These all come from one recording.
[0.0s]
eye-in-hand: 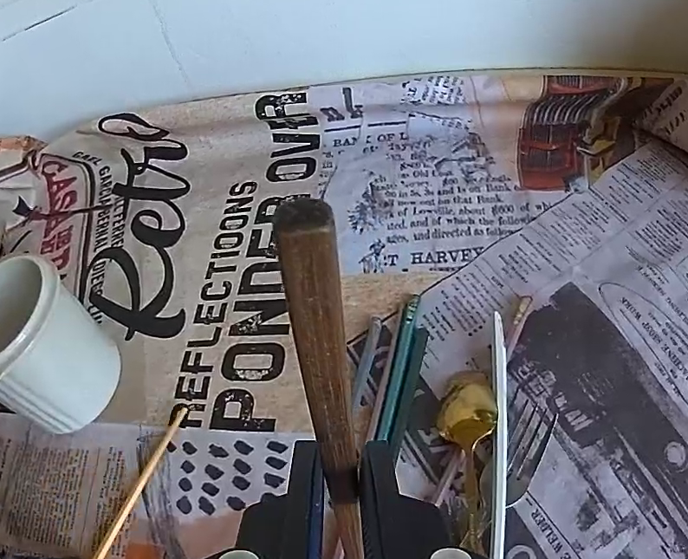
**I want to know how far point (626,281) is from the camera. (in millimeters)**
307

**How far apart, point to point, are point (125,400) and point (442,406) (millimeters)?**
204

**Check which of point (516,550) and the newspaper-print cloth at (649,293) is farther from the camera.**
newspaper-print cloth at (649,293)

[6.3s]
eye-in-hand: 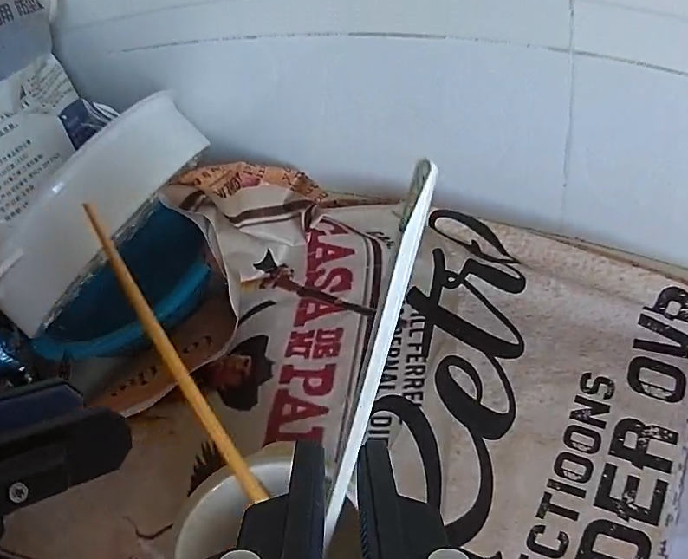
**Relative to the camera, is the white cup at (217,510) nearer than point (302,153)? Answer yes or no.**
yes

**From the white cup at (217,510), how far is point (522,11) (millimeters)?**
272

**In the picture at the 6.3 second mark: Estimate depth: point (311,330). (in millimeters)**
370

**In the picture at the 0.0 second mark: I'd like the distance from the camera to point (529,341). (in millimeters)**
296

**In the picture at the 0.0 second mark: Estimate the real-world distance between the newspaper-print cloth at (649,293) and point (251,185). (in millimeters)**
309

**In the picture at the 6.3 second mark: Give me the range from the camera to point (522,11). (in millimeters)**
233

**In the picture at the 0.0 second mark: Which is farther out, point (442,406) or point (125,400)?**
point (125,400)

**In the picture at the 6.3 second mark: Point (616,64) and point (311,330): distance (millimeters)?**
257

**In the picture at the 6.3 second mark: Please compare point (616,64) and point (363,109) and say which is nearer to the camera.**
point (616,64)

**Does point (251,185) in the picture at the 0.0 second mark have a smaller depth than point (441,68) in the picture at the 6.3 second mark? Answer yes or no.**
no

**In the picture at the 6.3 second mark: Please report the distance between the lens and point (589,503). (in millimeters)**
252

